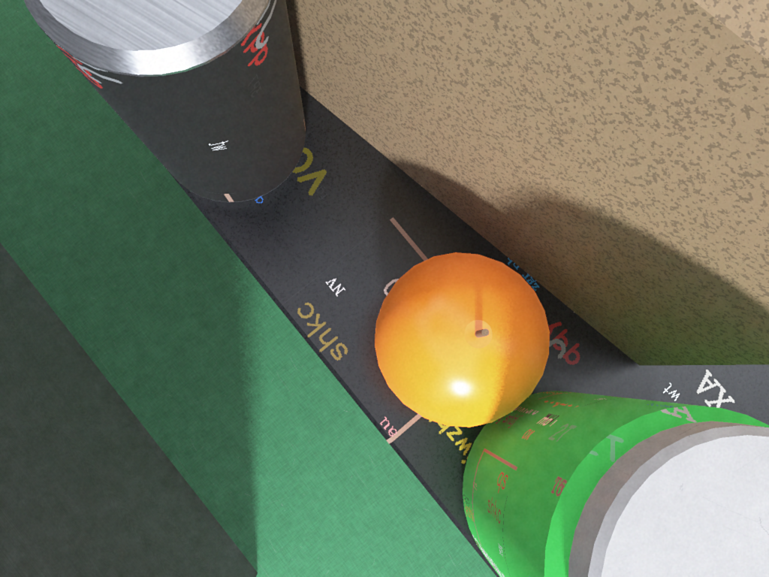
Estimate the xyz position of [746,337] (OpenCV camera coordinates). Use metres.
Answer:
(0.112, 0.015, 0.181)

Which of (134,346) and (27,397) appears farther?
(134,346)

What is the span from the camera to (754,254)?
14.5cm

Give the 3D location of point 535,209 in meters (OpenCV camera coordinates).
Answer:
(0.054, -0.028, 0.208)

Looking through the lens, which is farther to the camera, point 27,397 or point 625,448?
point 27,397

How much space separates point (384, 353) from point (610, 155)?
10.5 centimetres

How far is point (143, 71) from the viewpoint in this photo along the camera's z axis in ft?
0.477

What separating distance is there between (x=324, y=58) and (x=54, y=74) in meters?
1.077

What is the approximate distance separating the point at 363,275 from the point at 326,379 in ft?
2.614

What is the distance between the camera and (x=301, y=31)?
0.728 feet

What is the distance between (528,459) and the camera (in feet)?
0.599

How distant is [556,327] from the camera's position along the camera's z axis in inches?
10.44

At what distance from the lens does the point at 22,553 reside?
1.729ft

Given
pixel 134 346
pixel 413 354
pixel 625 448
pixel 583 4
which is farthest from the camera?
pixel 134 346

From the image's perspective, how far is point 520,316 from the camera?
0.205 metres

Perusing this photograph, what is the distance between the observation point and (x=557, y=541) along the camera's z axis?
0.477 feet

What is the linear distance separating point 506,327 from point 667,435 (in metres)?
0.069

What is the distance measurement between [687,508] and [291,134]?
18.2cm

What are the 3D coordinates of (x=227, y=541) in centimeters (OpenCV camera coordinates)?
(-26.0, 42.0, 96.8)

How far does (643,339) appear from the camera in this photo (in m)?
0.237

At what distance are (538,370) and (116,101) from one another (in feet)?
0.533

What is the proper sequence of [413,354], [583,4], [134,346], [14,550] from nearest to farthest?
[583,4] → [413,354] → [14,550] → [134,346]

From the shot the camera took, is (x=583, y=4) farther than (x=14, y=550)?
No
